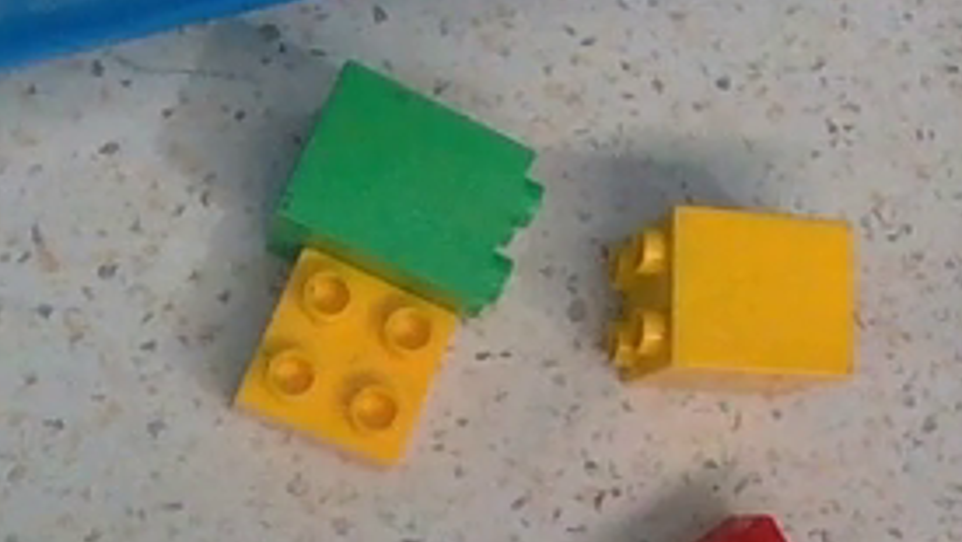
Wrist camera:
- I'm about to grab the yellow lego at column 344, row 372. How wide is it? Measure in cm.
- It's about 3.1 centimeters across.
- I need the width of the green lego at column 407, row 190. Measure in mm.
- My estimate is 38 millimeters.
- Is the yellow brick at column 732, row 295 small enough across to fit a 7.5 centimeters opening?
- yep
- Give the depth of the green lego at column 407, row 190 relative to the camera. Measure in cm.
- 24.6 centimeters from the camera.
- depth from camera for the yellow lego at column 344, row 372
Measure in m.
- Around 0.250 meters.
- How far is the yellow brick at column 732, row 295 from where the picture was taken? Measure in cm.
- Somewhere near 26.4 centimeters.
